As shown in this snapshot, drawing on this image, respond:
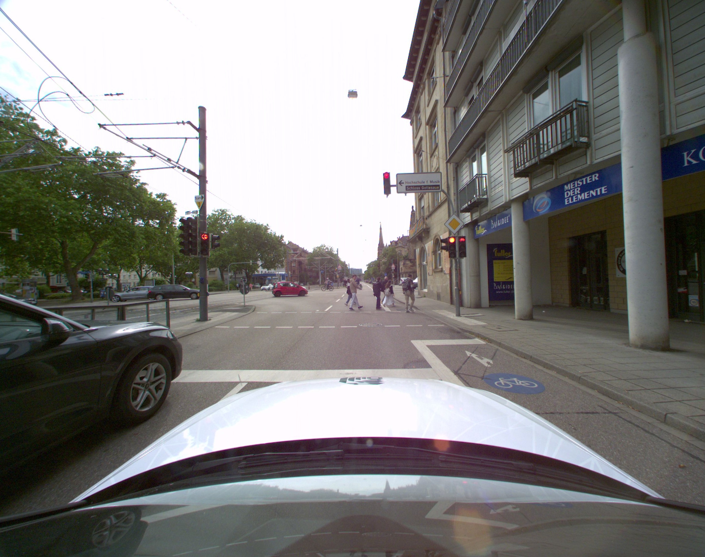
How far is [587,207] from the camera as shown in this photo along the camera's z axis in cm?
1027

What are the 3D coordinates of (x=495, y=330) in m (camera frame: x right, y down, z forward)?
(3.59, 1.38, 6.83)

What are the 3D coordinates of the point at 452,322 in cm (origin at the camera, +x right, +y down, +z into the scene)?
(320, 150, 887)

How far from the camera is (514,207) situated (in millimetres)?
8714

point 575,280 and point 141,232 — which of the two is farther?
point 141,232

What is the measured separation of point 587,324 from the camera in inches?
287

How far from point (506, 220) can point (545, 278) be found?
4956mm

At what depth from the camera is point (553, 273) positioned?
40.0 ft

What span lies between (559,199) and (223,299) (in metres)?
24.4

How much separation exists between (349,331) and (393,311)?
510 cm

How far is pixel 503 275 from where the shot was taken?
40.9 feet

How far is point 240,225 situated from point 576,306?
69093 millimetres

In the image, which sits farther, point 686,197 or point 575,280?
point 575,280

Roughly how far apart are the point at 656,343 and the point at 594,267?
704 cm

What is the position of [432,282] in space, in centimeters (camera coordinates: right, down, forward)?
(500, 38, 1751)

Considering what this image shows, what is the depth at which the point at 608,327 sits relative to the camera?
6771mm

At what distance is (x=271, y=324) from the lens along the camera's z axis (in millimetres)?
9077

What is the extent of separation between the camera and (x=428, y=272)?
1846 centimetres

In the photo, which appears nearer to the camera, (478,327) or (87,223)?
(478,327)

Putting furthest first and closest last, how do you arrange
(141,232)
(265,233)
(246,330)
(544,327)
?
(265,233)
(141,232)
(246,330)
(544,327)

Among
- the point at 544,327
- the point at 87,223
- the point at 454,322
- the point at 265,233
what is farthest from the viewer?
the point at 265,233

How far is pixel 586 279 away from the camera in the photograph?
1131 centimetres

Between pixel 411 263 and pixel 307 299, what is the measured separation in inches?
2147
